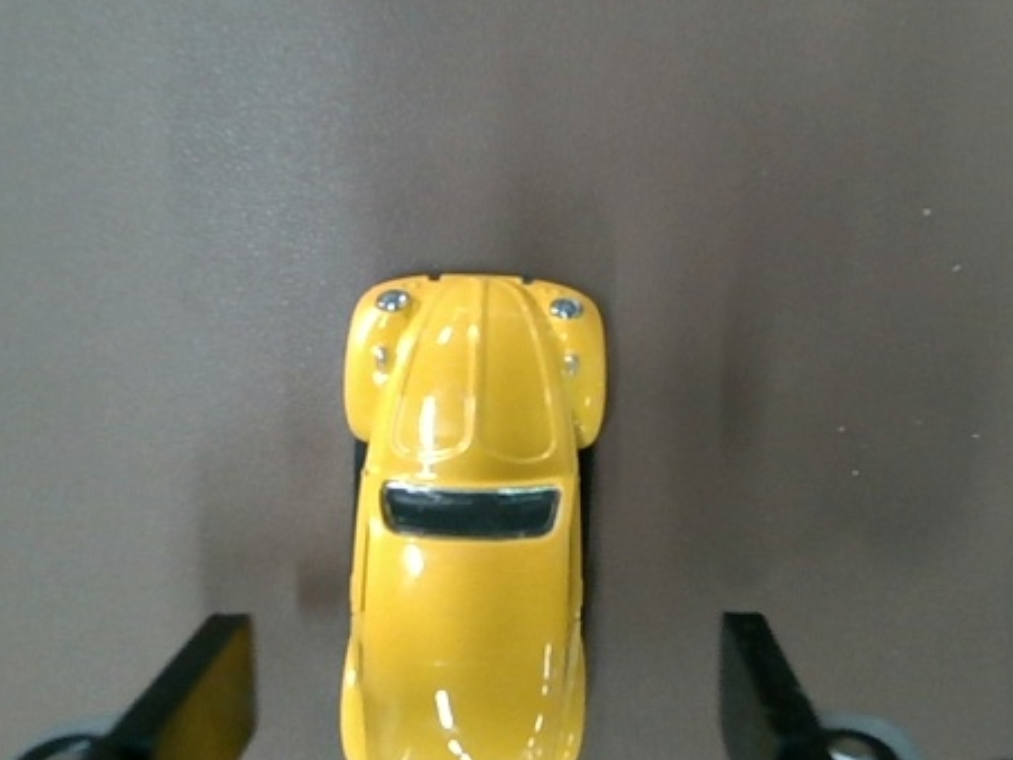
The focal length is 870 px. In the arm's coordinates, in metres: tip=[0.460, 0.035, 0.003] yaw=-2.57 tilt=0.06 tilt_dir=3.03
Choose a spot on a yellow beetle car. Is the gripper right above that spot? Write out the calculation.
Yellow beetle car: at (469, 534)
Where the gripper would land: (487, 636)
Gap right in the picture ≈ -0.002 m
Gap up in the picture ≈ 0.027 m
Picture right, in the arm's axes = (cos(yaw), sin(yaw)) = (cos(-2.57), sin(-2.57)) = (-0.841, -0.541)
Picture up, in the arm's axes = (-sin(yaw), cos(yaw)) = (0.541, -0.841)
Move = gap right * picture right + gap up * picture up = -0.002 * (-0.841, -0.541) + 0.027 * (0.541, -0.841) = (0.016, -0.022) m
New position = tip + move = (0.460, 0.035) + (0.016, -0.022) = (0.476, 0.013) m
Distance to move = sqrt(0.016^2 + (-0.022)^2) = 0.027 m
Lined up (within 0.02 m)? 0.027 >= 0.02, so no
